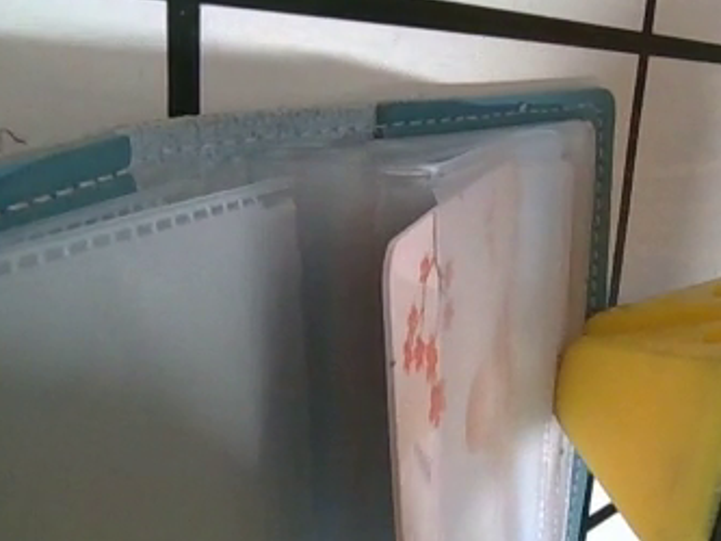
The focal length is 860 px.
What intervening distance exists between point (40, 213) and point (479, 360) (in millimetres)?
64

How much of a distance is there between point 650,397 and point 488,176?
0.128ft

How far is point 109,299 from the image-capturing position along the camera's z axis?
84mm

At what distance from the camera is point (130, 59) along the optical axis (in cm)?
8.7

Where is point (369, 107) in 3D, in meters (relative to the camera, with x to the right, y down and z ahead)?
(0.001, -0.021, 0.110)

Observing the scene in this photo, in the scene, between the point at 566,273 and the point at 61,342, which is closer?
the point at 61,342

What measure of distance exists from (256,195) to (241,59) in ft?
0.049

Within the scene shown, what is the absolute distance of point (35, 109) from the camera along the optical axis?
0.265 feet

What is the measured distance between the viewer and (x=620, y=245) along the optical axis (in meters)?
0.167

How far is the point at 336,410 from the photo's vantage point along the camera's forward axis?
0.108 meters

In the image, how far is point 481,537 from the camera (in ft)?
0.420

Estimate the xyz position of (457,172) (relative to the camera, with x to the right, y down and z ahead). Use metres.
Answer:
(0.013, -0.013, 0.112)

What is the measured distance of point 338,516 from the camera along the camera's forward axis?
0.111m

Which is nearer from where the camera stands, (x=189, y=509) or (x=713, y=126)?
(x=189, y=509)

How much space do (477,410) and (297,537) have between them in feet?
0.104

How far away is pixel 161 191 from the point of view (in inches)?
3.49

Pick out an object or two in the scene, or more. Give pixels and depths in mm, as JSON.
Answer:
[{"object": "card", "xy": [447, 351], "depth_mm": 109}]

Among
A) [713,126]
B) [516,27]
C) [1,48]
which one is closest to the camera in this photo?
[1,48]
